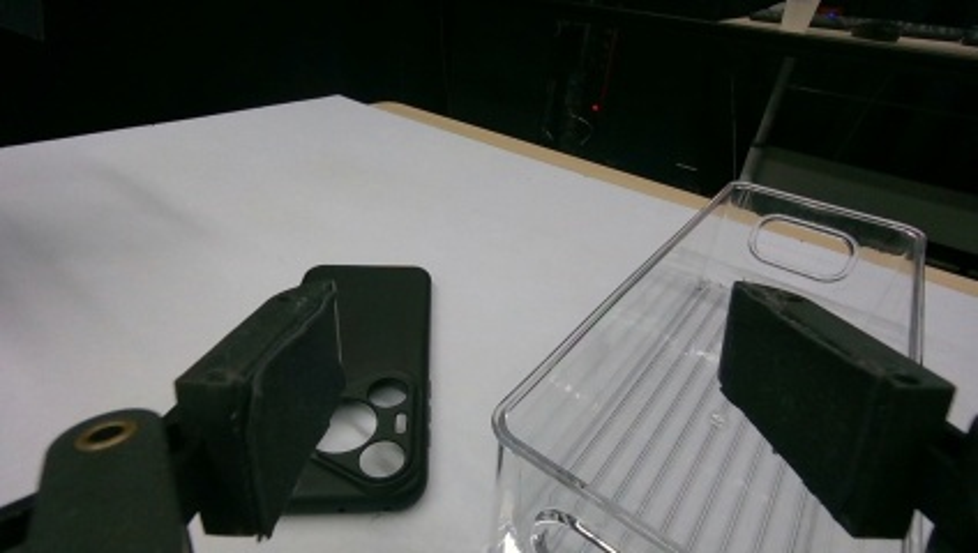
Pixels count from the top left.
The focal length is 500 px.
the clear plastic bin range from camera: 22.5cm
